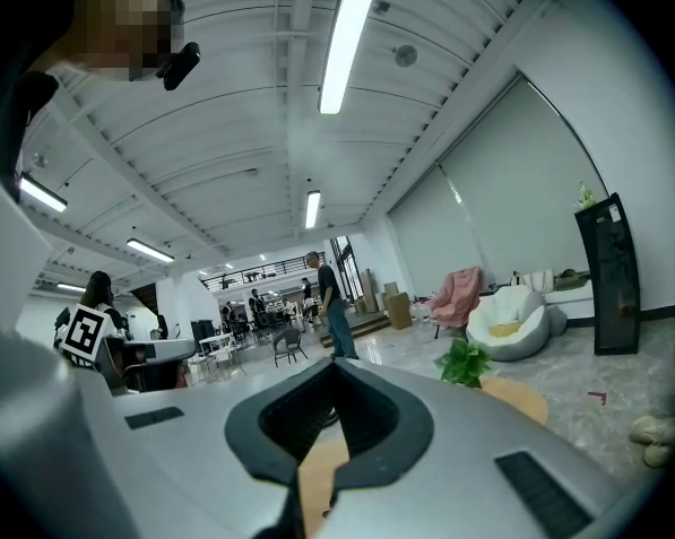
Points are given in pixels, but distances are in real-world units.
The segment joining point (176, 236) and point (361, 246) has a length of 4.53 m.
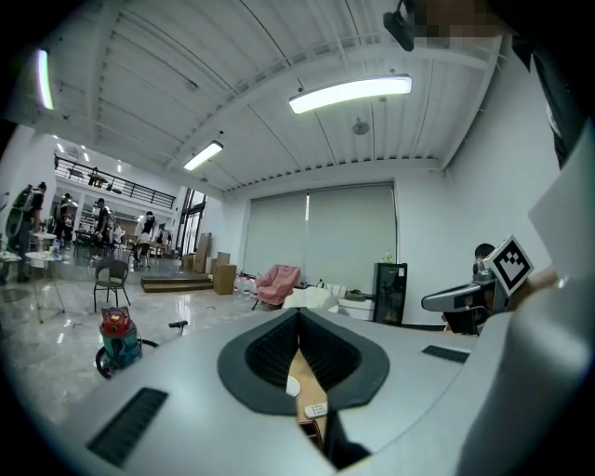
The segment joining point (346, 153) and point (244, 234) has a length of 3.00 m.
